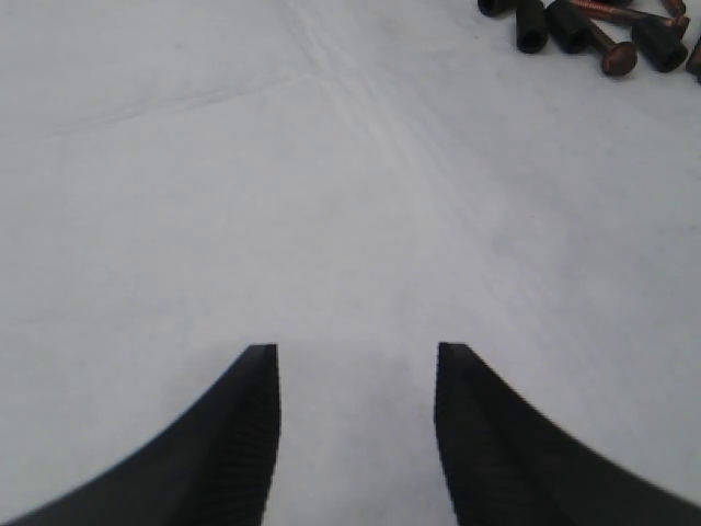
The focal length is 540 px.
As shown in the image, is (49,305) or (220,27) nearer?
(49,305)

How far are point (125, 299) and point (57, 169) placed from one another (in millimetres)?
88

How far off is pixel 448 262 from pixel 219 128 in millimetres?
140

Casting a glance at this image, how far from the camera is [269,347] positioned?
11.4cm

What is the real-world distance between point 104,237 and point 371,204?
4.78 inches

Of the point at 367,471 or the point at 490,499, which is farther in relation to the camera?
the point at 367,471

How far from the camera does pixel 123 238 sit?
241 millimetres

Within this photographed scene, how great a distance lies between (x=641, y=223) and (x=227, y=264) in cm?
19.3

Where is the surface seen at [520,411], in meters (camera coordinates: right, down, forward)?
(0.027, 0.027, 0.087)

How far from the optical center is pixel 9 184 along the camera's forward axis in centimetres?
25.7

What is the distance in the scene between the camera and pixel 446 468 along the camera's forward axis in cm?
11.0

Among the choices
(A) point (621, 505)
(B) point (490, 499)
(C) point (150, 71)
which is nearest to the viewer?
(A) point (621, 505)

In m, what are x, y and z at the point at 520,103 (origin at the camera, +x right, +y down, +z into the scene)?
(0.096, -0.077, 0.308)

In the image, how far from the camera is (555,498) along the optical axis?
6.4 centimetres

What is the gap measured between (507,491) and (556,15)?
0.335 metres

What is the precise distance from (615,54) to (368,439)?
26.4cm

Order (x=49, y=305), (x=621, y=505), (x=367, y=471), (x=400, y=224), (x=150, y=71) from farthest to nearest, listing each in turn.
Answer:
(x=150, y=71) → (x=400, y=224) → (x=49, y=305) → (x=367, y=471) → (x=621, y=505)

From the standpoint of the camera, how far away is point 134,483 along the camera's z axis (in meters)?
0.067

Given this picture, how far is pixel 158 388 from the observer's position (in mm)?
201

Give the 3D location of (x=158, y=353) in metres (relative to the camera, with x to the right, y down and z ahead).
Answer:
(-0.074, 0.044, 0.209)

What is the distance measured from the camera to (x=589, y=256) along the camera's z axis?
0.245 metres

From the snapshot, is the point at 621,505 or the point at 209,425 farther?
the point at 209,425

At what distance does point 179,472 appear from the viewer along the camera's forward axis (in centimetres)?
7.0
